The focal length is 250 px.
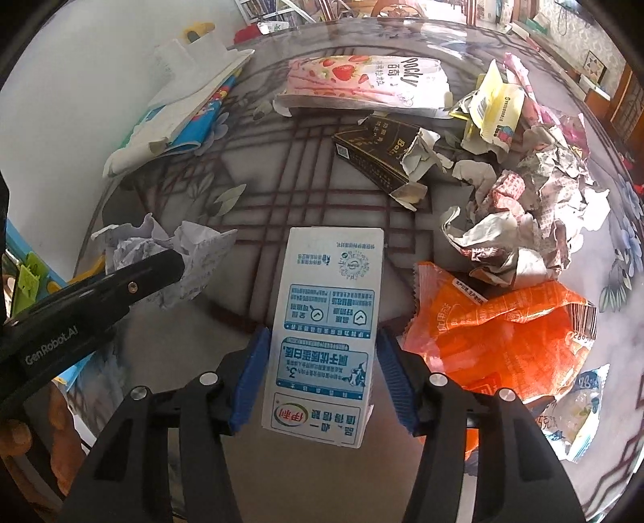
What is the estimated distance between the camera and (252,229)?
0.617ft

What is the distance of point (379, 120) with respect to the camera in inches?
6.70

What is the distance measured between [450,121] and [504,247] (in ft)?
0.512

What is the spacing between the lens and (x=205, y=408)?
60mm

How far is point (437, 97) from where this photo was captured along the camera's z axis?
15.0cm

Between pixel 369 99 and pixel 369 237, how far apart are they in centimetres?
14.6

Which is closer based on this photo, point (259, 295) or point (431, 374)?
point (431, 374)

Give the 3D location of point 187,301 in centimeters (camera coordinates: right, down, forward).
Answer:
(-11.3, 2.5, 18.4)

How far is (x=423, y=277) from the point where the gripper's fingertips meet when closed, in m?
0.065

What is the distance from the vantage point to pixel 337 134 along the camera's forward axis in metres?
0.171

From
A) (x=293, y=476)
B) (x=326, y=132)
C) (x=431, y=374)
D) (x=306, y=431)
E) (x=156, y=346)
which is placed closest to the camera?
(x=431, y=374)

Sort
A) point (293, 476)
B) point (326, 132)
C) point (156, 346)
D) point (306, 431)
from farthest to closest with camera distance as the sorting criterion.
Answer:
point (326, 132)
point (156, 346)
point (293, 476)
point (306, 431)

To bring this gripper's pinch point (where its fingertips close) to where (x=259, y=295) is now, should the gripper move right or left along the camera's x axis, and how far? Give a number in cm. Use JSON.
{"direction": "left", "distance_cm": 4.5}

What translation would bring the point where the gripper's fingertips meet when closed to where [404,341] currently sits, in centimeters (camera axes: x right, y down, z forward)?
(4.4, 0.3, 0.0)

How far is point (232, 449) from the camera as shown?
0.451 feet

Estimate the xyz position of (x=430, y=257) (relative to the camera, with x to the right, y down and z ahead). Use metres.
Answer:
(0.069, -0.009, 0.149)

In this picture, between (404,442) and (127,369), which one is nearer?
(404,442)

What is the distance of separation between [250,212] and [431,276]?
14.6 centimetres

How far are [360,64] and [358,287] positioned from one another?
0.203m

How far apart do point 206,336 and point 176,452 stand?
0.119 m

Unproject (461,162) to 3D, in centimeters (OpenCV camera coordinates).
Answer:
(8.6, -6.7, 12.5)

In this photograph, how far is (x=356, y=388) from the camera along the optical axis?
10.0 cm

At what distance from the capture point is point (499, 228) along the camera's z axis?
99mm

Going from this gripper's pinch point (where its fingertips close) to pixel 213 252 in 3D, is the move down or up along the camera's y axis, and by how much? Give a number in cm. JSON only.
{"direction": "up", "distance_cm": 4.8}

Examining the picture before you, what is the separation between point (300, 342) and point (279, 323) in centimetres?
1.5

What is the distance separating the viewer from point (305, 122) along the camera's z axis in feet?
0.713
